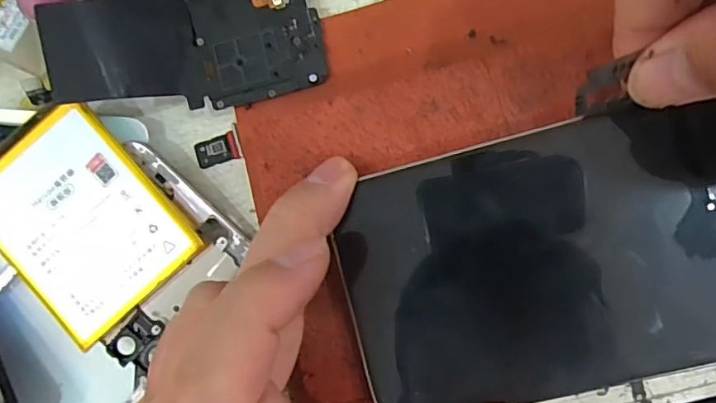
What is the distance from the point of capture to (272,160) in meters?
0.177

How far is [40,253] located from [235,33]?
0.110m

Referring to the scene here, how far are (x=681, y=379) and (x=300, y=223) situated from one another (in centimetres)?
14.8

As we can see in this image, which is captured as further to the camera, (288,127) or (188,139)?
(188,139)

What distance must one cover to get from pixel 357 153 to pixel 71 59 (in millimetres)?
111

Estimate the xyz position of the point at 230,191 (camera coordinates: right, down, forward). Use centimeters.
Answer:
(-5.1, -0.4, 21.4)

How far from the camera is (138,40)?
0.200 meters

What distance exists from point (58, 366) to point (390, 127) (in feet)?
0.535

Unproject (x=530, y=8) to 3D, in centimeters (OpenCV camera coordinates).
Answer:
(6.4, -7.1, 19.1)

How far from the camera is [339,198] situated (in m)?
0.158

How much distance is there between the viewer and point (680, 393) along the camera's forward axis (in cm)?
18.4

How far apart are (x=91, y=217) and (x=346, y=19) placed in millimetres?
122

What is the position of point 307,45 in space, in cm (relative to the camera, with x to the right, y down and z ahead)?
(-1.9, -6.0, 20.2)

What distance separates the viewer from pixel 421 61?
0.197 m

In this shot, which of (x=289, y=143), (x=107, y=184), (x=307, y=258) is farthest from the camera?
(x=107, y=184)

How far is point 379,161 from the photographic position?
0.171 meters

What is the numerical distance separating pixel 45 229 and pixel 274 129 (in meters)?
0.098

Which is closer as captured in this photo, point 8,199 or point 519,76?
point 519,76

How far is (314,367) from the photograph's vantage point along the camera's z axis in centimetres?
17.3

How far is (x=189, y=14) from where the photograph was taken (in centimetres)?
20.7

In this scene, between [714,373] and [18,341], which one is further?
[18,341]

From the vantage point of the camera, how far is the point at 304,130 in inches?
6.90

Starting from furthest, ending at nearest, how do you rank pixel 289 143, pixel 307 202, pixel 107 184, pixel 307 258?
pixel 107 184, pixel 289 143, pixel 307 202, pixel 307 258
